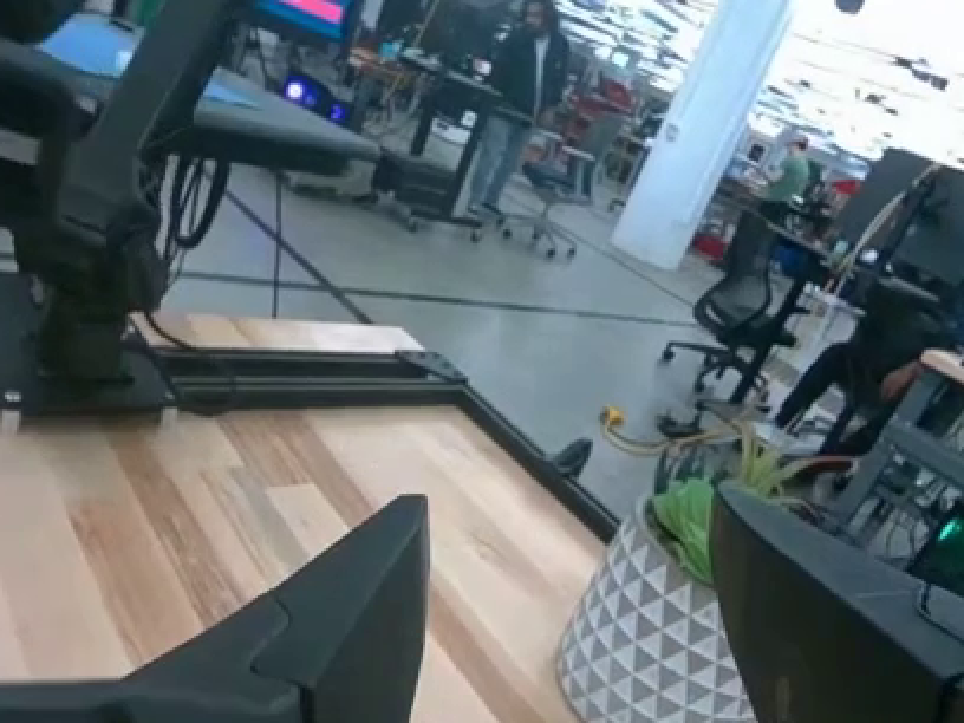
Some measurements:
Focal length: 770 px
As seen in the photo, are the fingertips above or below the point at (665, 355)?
Below
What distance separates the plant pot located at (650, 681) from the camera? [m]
Roughly 0.442 metres
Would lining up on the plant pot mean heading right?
Yes
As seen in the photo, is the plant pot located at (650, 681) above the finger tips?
No
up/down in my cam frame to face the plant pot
Down
